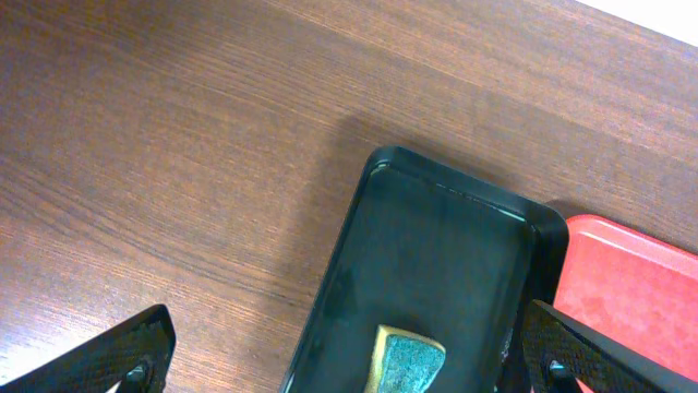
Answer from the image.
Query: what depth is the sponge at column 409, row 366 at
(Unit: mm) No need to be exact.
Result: approx. 281 mm
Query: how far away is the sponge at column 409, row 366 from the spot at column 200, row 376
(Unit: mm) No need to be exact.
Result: approx. 173 mm
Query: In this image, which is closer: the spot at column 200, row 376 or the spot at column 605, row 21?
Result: the spot at column 200, row 376
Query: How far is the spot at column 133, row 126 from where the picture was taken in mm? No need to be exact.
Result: approx. 325 mm
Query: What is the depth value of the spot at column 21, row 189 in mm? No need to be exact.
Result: approx. 305 mm
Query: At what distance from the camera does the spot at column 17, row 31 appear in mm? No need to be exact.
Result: approx. 331 mm
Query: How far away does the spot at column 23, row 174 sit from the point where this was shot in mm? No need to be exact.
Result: approx. 307 mm
